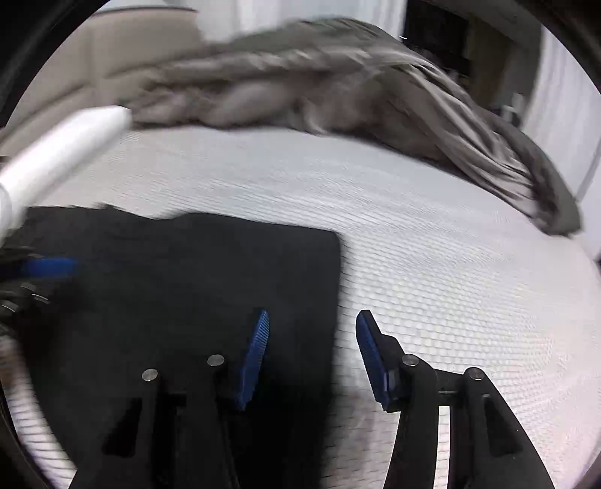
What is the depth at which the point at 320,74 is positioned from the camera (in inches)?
15.28

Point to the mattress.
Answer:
[450, 263]

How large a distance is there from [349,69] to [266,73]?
0.598 ft

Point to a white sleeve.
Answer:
(63,143)

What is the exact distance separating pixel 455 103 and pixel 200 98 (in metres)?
0.624

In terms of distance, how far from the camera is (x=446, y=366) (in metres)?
0.144

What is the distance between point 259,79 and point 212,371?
55.3 centimetres

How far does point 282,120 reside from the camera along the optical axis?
49.3 cm

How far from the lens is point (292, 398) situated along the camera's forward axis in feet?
0.350

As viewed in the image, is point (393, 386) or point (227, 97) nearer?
point (393, 386)

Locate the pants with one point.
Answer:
[187, 271]

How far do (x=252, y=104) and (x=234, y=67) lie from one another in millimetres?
112

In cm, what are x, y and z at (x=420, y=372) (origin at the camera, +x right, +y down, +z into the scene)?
(3.7, 3.8, 6.2)

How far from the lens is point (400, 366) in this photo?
0.067m

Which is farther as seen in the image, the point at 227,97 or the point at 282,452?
the point at 227,97

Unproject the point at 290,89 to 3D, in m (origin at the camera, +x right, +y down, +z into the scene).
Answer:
(-0.039, -0.378, 0.426)

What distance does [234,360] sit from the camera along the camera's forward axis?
0.072 metres

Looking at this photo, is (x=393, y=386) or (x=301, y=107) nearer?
(x=393, y=386)

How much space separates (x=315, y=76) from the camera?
39.6 centimetres

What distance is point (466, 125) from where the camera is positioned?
384 mm
